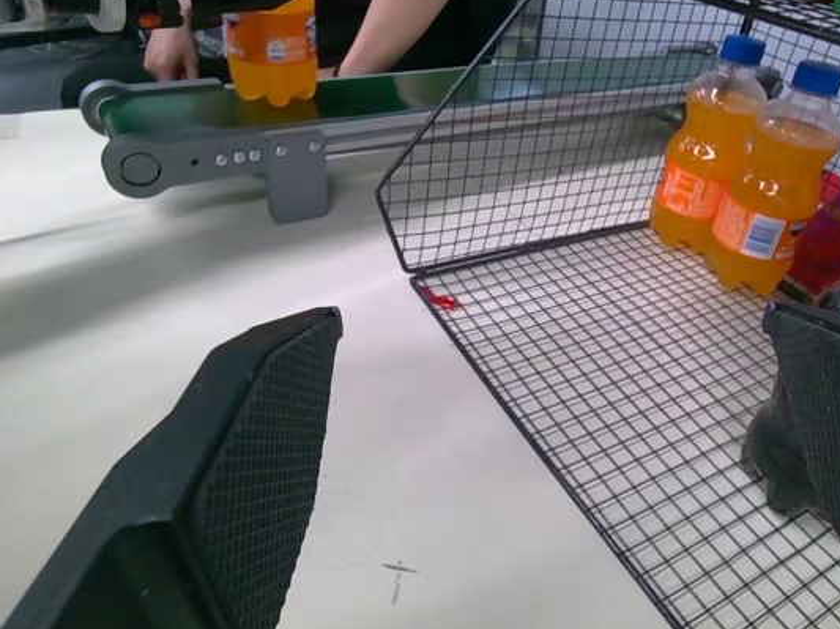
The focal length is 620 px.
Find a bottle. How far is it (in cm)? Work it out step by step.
Pixel: (773, 199)
Edges: (732, 287), (830, 65)
Size in the image = sqrt((830 - 732)^2 + (287 - 65)^2) = 243 px
Real size ≈ 15.4 cm
Distance = focal length * real size / size in the image = 620 * 15.4 / 243 = 39.3 cm
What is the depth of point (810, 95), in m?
0.382
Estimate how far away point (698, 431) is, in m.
0.336
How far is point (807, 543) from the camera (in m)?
0.286
